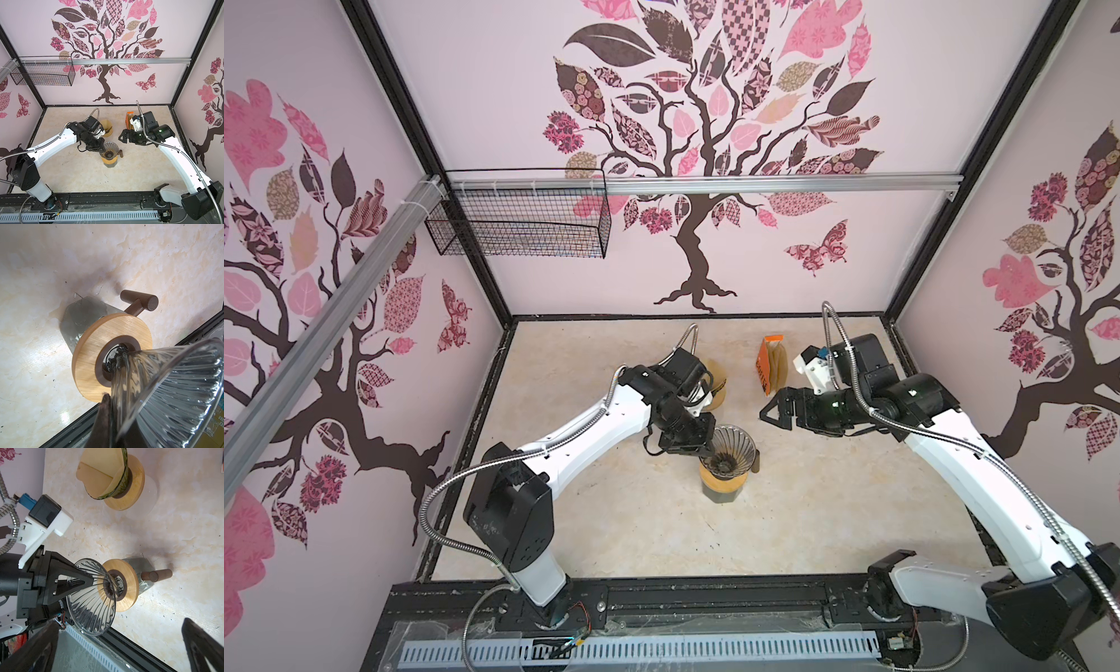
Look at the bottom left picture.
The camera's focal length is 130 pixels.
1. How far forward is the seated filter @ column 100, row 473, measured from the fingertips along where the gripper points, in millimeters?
The seated filter @ column 100, row 473 is 220mm ahead.
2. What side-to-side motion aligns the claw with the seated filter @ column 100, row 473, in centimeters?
Around 3cm to the left.
